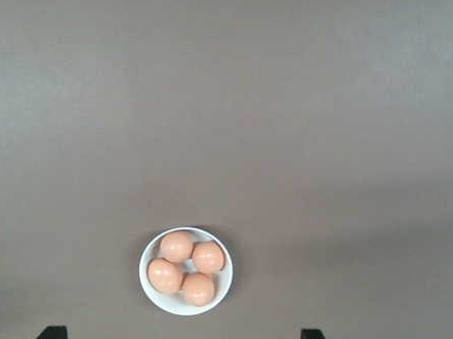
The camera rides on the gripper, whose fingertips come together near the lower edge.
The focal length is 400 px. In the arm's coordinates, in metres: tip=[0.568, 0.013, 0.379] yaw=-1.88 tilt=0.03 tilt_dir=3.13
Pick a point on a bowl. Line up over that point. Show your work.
Bowl: pixel (175, 304)
Where the gripper would land: (200, 197)
Offset right in the image ≈ -0.036 m
Offset up in the image ≈ -0.137 m
Image right, in the arm's axes = (cos(yaw), sin(yaw)) = (cos(-1.88), sin(-1.88)) = (-0.304, -0.953)
Image up, in the arm's axes = (-sin(yaw), cos(yaw)) = (0.953, -0.304)
Move = offset right × image right + offset up × image up = -0.036 × (-0.304, -0.953) + (-0.137) × (0.953, -0.304) = (-0.120, 0.076) m
Target = tip + move = (0.568, 0.013) + (-0.120, 0.076) = (0.448, 0.089) m
Distance to move = √((-0.120)² + 0.076²) = 0.142 m
Lined up to begin with (within 0.02 m)? 0.142 ≥ 0.02, so no
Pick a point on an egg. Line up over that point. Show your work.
Egg: pixel (175, 243)
Where the gripper would land: (200, 197)
Offset right in the image ≈ -0.032 m
Offset up in the image ≈ -0.049 m
Image right, in the arm's axes = (cos(yaw), sin(yaw)) = (cos(-1.88), sin(-1.88)) = (-0.304, -0.953)
Image up, in the arm's axes = (-sin(yaw), cos(yaw)) = (0.953, -0.304)
Move = offset right × image right + offset up × image up = -0.032 × (-0.304, -0.953) + (-0.049) × (0.953, -0.304) = (-0.037, 0.045) m
Target = tip + move = (0.568, 0.013) + (-0.037, 0.045) = (0.531, 0.058) m
Distance to move = √((-0.037)² + 0.045²) = 0.058 m
Lined up to begin with (within 0.02 m)? 0.058 ≥ 0.02, so no
